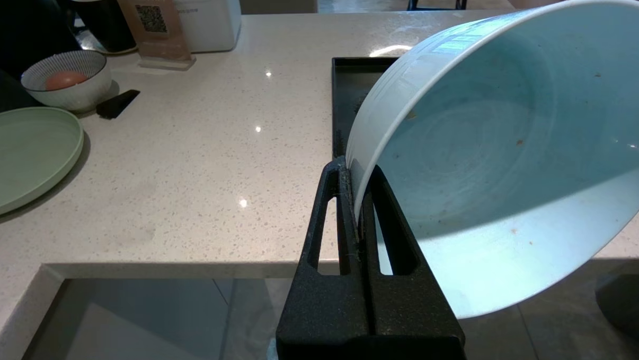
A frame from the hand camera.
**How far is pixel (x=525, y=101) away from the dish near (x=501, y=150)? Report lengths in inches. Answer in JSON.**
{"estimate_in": 1.2}

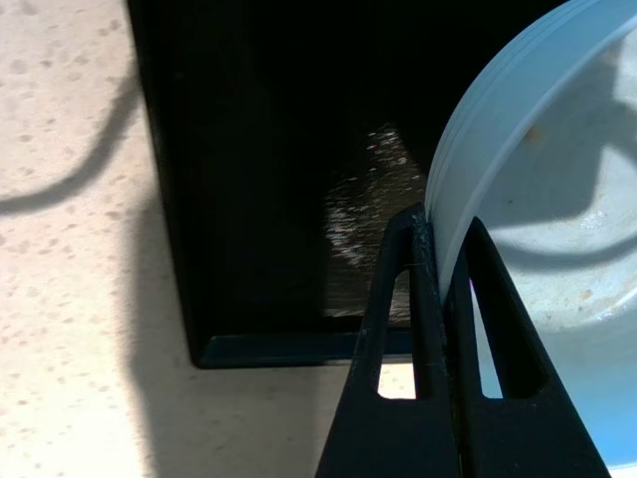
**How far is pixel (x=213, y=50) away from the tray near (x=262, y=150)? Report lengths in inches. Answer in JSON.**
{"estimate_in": 1.3}

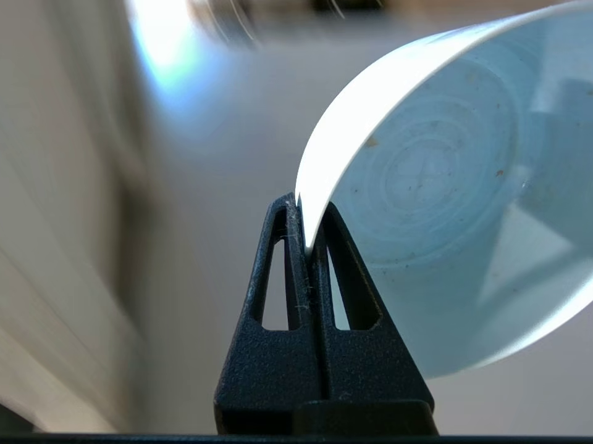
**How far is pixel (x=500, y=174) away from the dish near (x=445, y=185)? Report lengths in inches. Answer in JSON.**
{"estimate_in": 0.9}

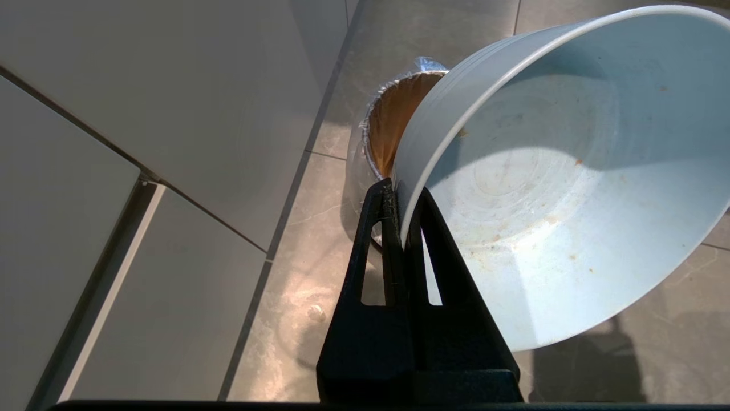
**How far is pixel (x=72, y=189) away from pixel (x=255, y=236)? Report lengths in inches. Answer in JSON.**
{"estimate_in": 12.5}

